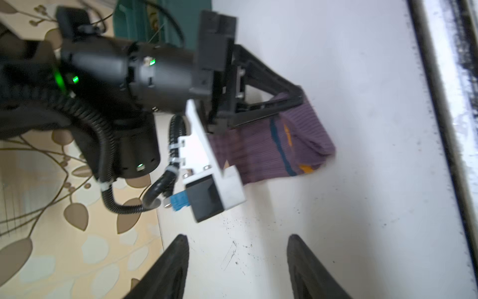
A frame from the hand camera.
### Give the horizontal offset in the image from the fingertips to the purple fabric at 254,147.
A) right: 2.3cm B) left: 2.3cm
A

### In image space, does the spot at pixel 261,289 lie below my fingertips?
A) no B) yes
B

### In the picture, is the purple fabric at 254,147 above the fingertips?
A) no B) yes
B

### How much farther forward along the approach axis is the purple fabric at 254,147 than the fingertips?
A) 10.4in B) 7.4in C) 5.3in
C

